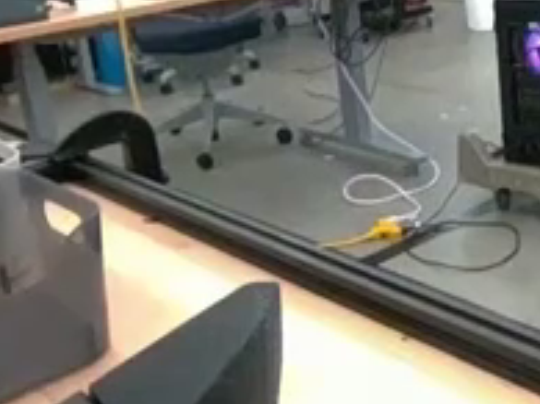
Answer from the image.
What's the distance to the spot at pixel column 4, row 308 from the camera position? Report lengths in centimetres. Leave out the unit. 48.8
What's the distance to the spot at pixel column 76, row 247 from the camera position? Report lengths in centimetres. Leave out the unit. 49.8
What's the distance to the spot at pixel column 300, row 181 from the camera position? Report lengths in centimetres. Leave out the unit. 297.2
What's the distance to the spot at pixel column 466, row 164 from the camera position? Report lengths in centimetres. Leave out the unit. 262.3
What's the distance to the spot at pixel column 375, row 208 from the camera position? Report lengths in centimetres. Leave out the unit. 264.2
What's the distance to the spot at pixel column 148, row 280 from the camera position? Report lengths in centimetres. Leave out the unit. 61.9
